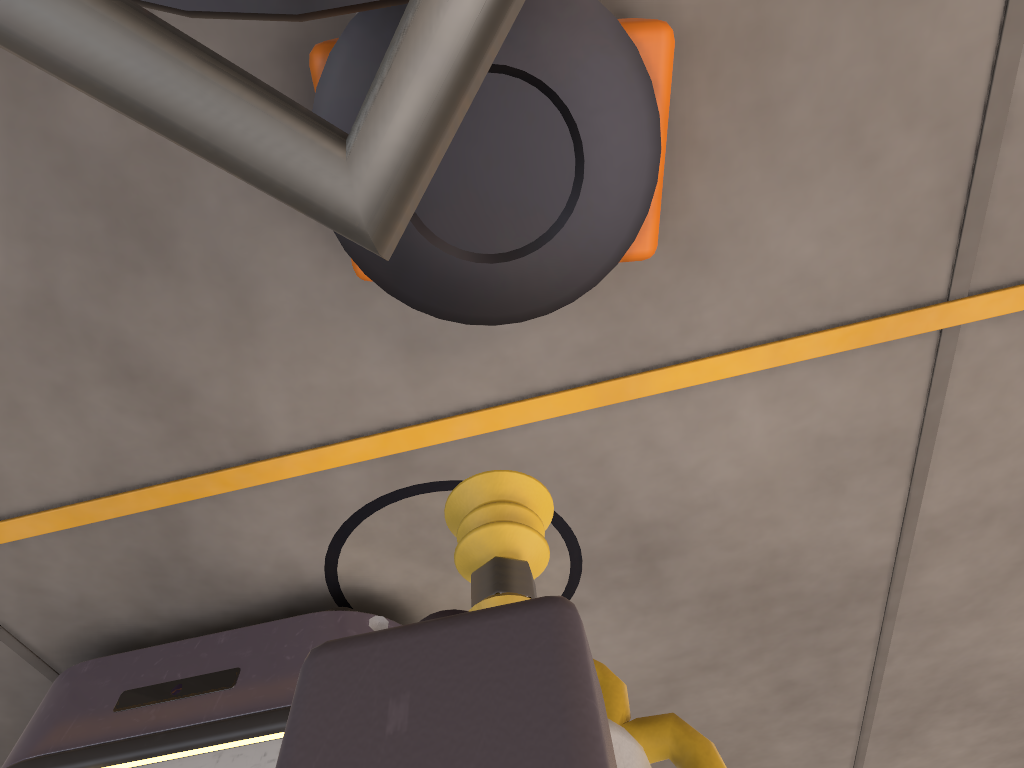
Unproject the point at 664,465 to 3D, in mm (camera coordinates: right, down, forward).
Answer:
(165, 88, 629)

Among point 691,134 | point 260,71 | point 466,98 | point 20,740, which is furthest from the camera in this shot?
point 20,740

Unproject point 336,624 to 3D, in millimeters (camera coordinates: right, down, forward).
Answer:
(-198, 271, 654)

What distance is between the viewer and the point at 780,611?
788mm

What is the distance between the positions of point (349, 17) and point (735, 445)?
0.522m

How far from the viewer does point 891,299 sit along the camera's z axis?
1.760 ft

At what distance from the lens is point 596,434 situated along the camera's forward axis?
60.0 cm

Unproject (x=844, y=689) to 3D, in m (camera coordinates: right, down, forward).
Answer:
(0.522, 0.480, 0.911)

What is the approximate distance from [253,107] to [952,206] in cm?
59.8

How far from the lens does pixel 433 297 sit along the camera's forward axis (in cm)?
40.7

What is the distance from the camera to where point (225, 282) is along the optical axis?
485 millimetres

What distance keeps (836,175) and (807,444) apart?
28.7cm

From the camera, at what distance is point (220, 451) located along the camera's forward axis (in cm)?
57.9

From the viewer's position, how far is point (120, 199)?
444 millimetres

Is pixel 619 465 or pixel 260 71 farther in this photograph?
pixel 619 465

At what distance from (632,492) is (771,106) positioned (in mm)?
397

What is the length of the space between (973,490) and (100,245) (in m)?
0.929

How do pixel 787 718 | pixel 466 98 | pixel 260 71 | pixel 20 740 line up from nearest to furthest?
pixel 466 98 < pixel 260 71 < pixel 20 740 < pixel 787 718

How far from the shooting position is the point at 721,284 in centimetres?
51.7

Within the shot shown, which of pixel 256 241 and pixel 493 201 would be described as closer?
pixel 493 201

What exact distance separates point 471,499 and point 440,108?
82mm

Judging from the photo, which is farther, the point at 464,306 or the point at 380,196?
the point at 464,306

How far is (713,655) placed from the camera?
2.740ft
